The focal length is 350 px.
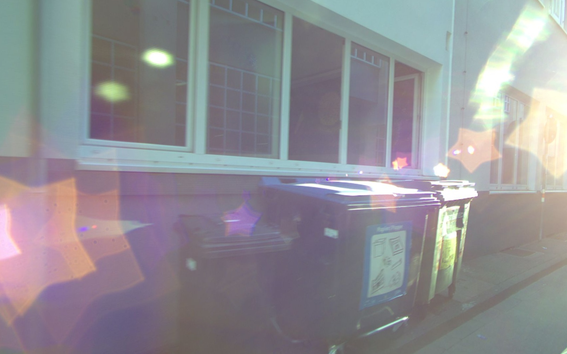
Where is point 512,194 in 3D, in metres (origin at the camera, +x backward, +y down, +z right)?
(-6.99, 0.34, 4.64)

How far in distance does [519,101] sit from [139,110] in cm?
797

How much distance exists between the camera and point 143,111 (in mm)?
2744

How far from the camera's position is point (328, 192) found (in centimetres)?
240

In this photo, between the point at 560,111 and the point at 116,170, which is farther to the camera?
the point at 560,111

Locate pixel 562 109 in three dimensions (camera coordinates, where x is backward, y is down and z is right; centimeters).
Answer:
(-909, -172, 734)

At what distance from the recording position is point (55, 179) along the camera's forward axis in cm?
209

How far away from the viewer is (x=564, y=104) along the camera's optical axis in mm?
9246

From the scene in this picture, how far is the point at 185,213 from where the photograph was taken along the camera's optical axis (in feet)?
8.14

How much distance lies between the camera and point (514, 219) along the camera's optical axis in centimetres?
711

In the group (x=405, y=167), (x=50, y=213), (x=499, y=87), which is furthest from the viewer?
(x=499, y=87)

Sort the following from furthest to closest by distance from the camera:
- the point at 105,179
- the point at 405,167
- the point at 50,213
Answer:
1. the point at 405,167
2. the point at 105,179
3. the point at 50,213

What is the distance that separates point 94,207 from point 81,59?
89cm

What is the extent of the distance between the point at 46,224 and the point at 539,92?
368 inches

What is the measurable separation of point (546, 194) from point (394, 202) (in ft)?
24.2

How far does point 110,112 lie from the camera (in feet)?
8.41

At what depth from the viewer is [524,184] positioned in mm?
7867

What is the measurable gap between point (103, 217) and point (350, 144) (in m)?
2.78

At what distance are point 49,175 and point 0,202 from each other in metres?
0.27

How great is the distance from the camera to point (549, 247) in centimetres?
732

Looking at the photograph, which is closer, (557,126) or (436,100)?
(436,100)

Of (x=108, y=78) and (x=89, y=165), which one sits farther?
(x=108, y=78)

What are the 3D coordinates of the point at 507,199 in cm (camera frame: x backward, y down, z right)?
(-684, 43, 444)
